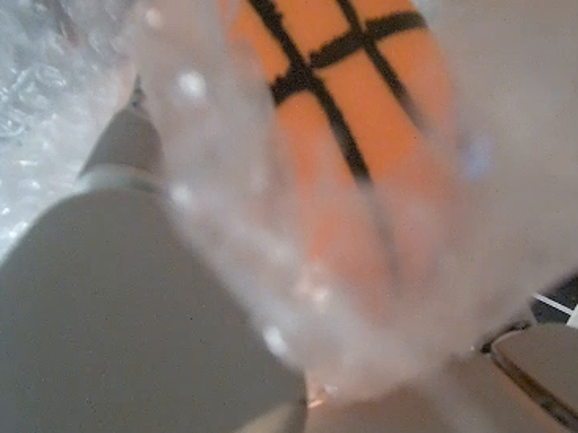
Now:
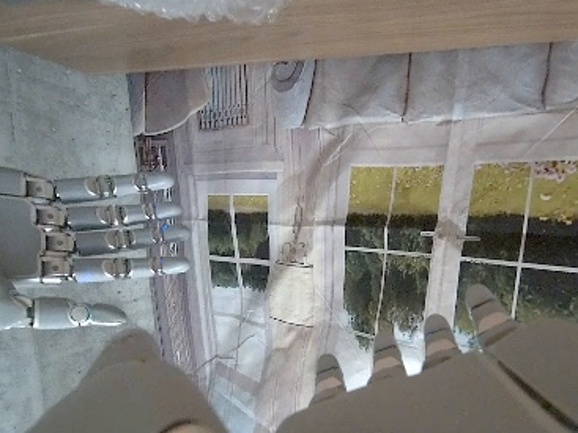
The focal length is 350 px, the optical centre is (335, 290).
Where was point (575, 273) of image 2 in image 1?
[557, 309]
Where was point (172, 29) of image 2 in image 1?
out of view
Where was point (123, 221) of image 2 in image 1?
moved
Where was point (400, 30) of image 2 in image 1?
out of view
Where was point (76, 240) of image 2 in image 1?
moved
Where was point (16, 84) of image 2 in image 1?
out of view
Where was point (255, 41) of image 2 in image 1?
out of view
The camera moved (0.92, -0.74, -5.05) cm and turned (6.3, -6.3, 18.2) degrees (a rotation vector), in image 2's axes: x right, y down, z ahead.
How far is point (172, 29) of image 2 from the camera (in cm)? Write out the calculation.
Same point in image 1: out of view, so can't triangulate
Depth ~ 51.6 cm
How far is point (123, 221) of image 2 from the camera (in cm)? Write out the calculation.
Same point in image 1: it moved, so can't triangulate
Depth ~ 31.2 cm
